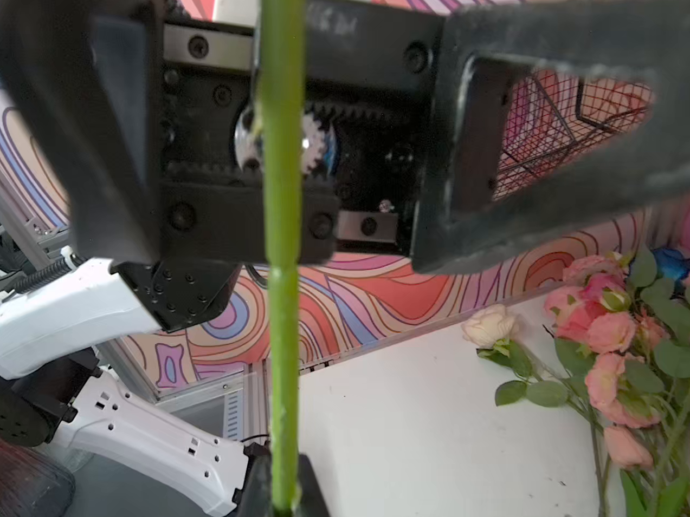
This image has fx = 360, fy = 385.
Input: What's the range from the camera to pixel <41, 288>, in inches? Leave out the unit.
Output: 9.7
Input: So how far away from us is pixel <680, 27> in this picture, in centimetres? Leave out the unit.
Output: 6.1
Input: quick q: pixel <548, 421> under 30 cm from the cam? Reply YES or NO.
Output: NO
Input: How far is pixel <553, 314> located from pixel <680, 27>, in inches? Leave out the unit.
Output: 27.2
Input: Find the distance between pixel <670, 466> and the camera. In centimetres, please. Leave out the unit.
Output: 45.1
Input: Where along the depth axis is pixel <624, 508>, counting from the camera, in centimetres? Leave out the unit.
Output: 45.4
